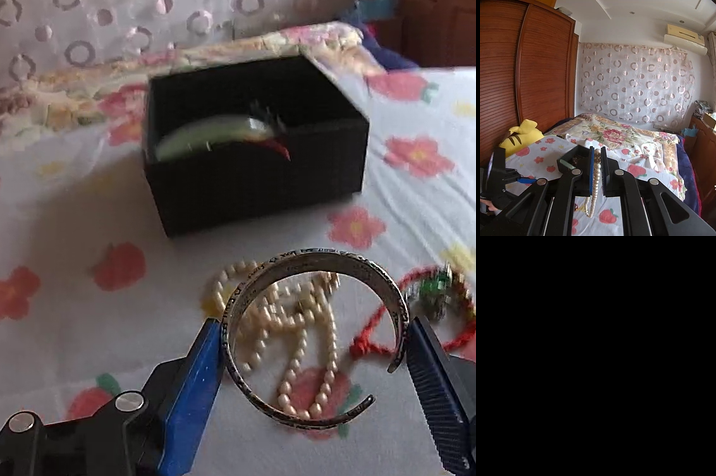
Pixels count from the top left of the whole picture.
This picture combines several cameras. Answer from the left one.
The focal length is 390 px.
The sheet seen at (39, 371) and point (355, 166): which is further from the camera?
The farther one is point (355, 166).
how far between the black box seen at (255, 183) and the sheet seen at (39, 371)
Looks like 158 millimetres.
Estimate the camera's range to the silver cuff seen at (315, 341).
Around 175 millimetres.
